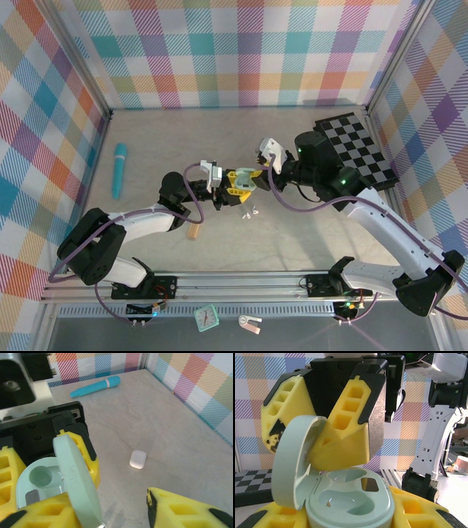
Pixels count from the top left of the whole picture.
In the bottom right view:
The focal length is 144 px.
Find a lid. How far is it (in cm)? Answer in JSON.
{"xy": [293, 462], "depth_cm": 5.7}
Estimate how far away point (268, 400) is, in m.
0.114
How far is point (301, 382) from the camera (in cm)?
11.7
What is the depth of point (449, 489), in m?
0.576
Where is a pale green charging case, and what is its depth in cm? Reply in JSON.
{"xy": [349, 498], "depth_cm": 7.3}
